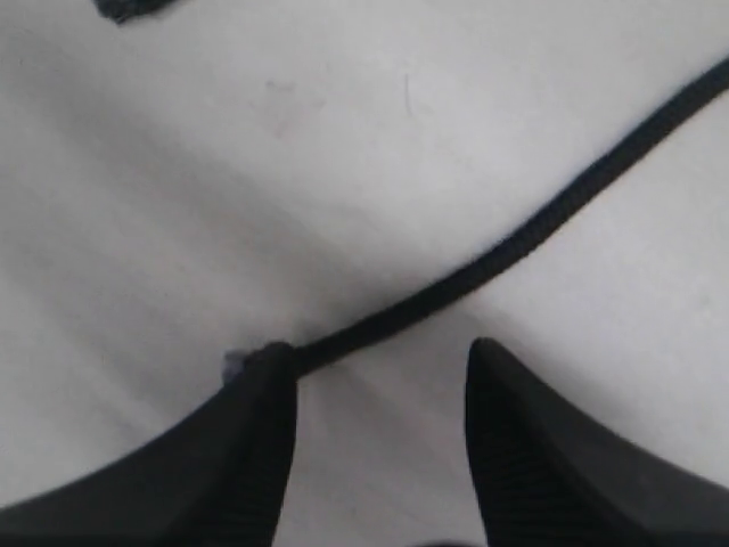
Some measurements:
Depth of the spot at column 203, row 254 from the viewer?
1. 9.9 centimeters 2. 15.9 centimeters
2. 15.9 centimeters

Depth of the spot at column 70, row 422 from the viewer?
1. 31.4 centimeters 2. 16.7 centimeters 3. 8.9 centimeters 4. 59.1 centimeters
2. 16.7 centimeters

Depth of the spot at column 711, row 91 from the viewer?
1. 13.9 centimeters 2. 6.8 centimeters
1. 13.9 centimeters

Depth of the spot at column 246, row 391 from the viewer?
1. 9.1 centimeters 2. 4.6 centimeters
1. 9.1 centimeters

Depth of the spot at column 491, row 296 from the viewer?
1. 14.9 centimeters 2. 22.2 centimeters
1. 14.9 centimeters

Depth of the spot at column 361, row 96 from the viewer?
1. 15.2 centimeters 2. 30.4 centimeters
1. 15.2 centimeters

